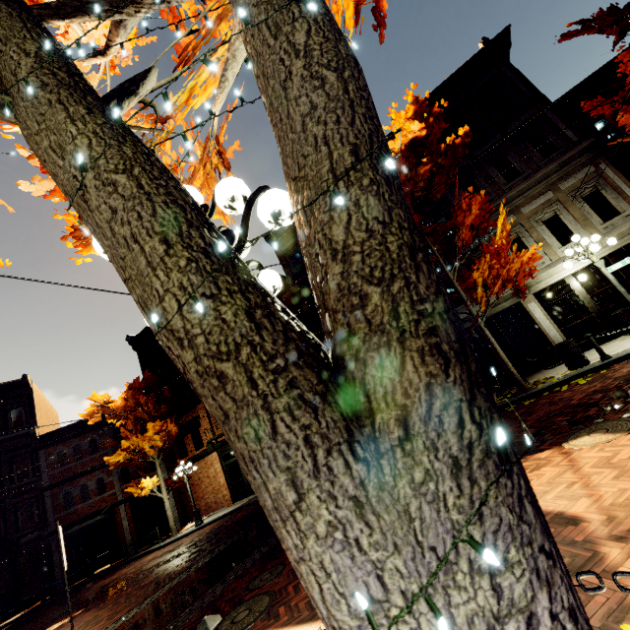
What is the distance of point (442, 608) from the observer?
0.51 meters

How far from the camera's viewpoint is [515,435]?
270 inches

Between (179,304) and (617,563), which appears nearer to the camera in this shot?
(179,304)

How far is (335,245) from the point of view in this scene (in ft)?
2.70

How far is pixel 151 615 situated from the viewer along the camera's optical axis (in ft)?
21.6

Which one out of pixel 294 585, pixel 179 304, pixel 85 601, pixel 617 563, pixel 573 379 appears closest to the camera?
pixel 179 304

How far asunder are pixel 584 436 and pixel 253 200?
6.17 m

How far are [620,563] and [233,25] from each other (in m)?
4.80

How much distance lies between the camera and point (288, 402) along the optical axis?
2.20 feet

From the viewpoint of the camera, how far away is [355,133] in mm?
884

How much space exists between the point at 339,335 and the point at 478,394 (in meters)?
0.34

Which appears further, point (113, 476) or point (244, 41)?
point (113, 476)

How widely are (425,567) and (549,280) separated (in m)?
16.3

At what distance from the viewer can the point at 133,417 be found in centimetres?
2034

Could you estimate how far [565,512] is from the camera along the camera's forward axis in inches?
133

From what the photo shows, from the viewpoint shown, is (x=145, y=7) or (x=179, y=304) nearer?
(x=179, y=304)

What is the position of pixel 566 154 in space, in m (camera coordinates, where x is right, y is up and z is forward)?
(10.72, 6.86, 13.42)

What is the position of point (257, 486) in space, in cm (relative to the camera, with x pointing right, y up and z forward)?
(-13, -38, 69)

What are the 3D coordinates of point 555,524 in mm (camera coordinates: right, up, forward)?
(2483, -2158, 3250)

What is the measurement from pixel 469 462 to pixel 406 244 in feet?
1.61

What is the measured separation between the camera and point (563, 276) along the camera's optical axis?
13.2 m

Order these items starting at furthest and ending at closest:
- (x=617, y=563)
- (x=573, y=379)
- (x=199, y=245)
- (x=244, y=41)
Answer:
(x=573, y=379)
(x=617, y=563)
(x=244, y=41)
(x=199, y=245)

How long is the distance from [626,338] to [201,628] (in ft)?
49.7
